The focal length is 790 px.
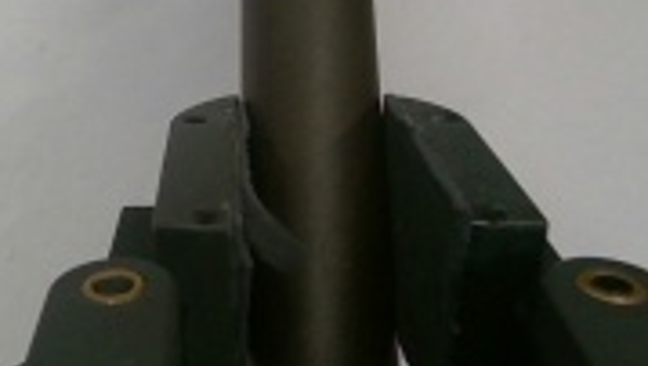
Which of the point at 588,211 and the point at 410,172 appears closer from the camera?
the point at 410,172

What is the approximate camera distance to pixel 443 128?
0.316ft

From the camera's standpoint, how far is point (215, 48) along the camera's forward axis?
200 mm

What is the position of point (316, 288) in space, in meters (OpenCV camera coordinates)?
(-0.001, 0.012, 0.093)

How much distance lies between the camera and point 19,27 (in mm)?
181

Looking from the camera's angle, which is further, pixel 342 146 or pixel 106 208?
pixel 106 208

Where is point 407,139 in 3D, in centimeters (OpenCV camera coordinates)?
(1.0, -0.5, 9.5)

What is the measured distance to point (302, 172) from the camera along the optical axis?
97mm

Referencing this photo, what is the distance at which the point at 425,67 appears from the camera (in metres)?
0.225

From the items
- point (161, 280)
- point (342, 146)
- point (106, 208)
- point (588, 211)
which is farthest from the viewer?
point (588, 211)

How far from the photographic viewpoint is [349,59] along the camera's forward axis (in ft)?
0.335

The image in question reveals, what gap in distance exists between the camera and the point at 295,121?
99 millimetres

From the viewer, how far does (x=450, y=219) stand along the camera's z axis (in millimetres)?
80

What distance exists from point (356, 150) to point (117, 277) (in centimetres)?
3.8

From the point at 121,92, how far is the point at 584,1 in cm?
15.9

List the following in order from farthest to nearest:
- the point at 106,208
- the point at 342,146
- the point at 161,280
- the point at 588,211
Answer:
the point at 588,211 > the point at 106,208 > the point at 342,146 > the point at 161,280

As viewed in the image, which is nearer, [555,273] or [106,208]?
[555,273]

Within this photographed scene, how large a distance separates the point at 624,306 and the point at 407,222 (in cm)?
2.7

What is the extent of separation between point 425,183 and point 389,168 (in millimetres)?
14

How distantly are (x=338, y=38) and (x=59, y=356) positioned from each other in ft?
0.186

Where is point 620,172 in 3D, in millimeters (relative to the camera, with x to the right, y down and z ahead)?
(83, -3, 234)

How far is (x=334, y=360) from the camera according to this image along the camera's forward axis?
3.56 inches
